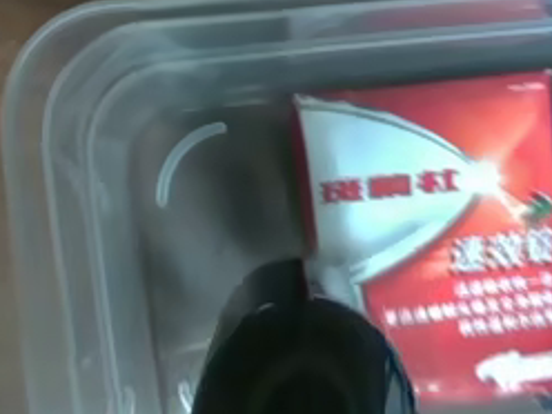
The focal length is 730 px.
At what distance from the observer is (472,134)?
188 millimetres

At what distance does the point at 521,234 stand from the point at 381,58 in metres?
0.066

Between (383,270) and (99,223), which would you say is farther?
(99,223)

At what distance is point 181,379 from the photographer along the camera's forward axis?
22.2cm

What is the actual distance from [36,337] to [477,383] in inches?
5.04

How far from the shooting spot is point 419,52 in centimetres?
21.4

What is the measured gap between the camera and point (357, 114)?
7.30 inches

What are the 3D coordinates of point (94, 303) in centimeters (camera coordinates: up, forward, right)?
(-2.9, 21.8, -5.5)

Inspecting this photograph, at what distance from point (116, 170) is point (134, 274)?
0.105 feet

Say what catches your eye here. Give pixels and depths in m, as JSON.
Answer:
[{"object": "red box", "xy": [432, 234], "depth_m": 0.185}]

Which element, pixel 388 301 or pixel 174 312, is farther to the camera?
pixel 174 312

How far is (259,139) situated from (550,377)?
0.107 metres

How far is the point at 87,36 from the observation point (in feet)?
0.699

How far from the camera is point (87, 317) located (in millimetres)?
218

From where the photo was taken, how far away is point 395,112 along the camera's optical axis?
18.8 centimetres

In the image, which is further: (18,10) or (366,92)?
(18,10)

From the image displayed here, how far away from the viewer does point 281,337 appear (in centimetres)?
11.0

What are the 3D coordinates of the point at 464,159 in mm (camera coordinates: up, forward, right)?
(12, 187, 49)
